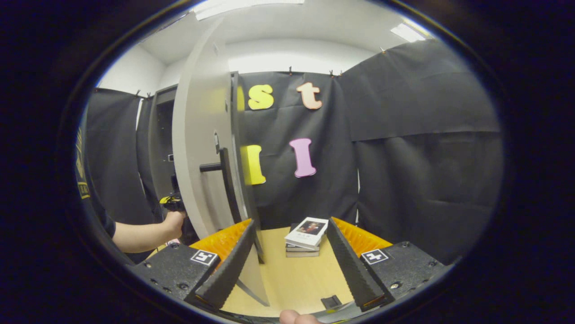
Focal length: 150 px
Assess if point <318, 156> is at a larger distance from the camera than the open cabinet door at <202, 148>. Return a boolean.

True

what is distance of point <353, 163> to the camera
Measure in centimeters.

It's 104.4 centimeters away.

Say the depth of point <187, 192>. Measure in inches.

4.3 inches.

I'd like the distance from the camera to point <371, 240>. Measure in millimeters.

Depth: 88 millimeters.

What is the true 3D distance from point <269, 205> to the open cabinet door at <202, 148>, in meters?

~0.828 meters

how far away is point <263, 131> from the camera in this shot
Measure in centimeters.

100.2 centimeters.

